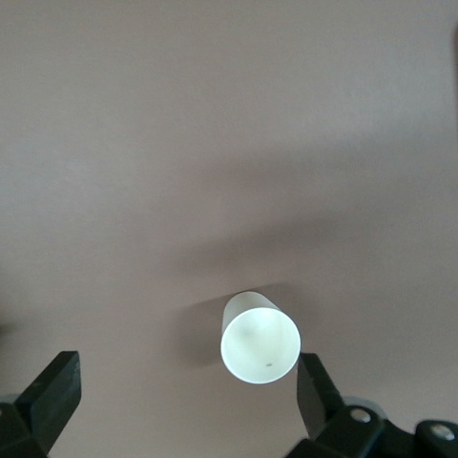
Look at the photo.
Along where the gripper points, the separation between its tips and the cup at column 259, row 362 is 20.8 cm.
To line up with the cup at column 259, row 362, the gripper must shift right.
